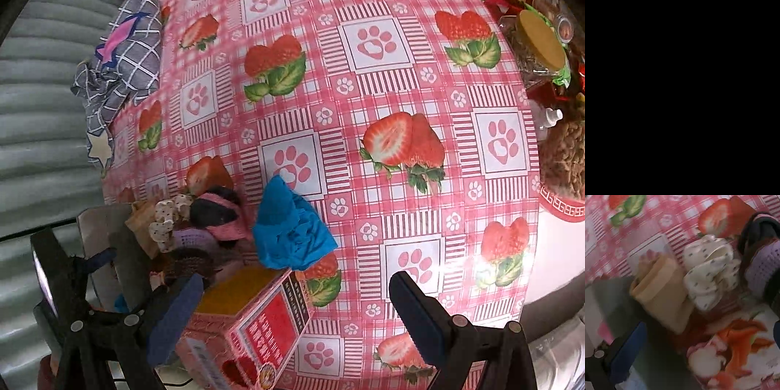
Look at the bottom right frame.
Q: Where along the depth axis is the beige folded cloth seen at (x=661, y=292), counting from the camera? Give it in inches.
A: 5.5
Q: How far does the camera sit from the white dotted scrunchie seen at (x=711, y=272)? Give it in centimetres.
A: 12.7
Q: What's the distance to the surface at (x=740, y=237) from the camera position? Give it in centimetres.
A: 16.3
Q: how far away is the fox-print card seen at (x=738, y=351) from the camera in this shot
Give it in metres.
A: 0.129
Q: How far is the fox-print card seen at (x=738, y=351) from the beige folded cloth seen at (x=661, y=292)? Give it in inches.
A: 3.6
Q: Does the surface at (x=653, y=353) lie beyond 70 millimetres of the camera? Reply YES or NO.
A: YES
